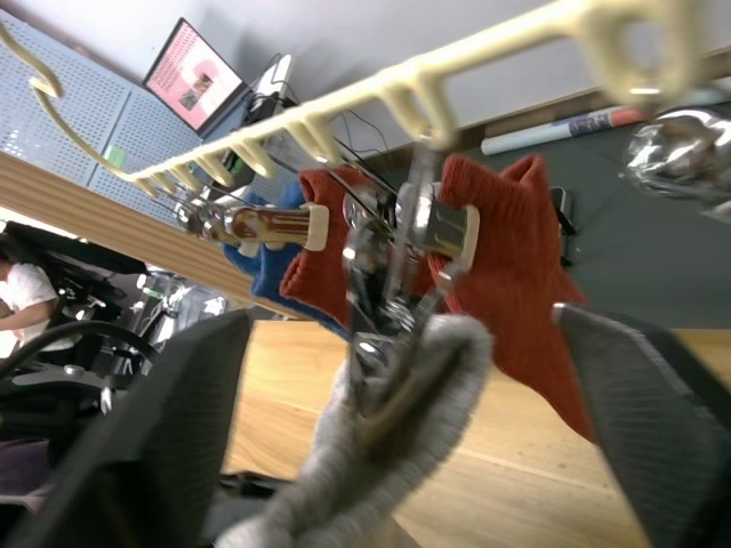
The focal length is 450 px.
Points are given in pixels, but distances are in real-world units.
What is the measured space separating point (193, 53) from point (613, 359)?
1344mm

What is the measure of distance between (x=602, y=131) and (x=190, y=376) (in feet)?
4.368

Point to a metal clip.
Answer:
(394, 263)

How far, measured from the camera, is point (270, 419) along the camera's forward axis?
1.990ft

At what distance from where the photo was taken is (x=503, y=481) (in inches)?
14.27

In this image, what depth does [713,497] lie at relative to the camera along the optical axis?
0.061 metres

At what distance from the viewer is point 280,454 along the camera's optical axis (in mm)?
554

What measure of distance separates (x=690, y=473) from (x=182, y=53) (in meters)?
1.399

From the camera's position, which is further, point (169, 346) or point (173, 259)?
point (173, 259)

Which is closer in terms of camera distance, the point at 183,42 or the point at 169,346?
the point at 169,346

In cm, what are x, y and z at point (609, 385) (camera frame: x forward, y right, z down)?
(8.4, 4.6, 2.2)

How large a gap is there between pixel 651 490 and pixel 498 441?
33.0cm

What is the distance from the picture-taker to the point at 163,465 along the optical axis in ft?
0.203

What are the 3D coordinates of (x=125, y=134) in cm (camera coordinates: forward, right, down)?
(144.1, -78.5, -44.5)

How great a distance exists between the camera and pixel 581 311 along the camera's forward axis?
3.79 inches

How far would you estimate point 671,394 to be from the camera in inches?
2.71

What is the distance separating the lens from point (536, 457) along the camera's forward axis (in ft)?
1.151

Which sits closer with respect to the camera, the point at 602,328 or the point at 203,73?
the point at 602,328
